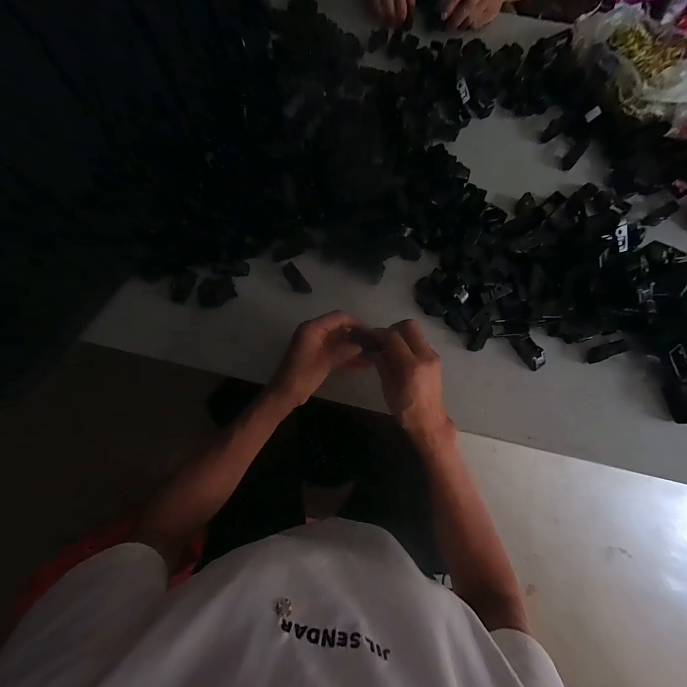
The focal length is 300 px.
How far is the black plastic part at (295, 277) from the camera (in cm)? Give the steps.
Opposite edges: (286, 263), (309, 294)
True size ≈ 5.5 cm
Apparent size = √((309 − 286)² + (294 − 263)²) = 39 px
Distance from the camera = focal length × true size / apparent size = 300 × 5.5 / 39 = 42.3 cm
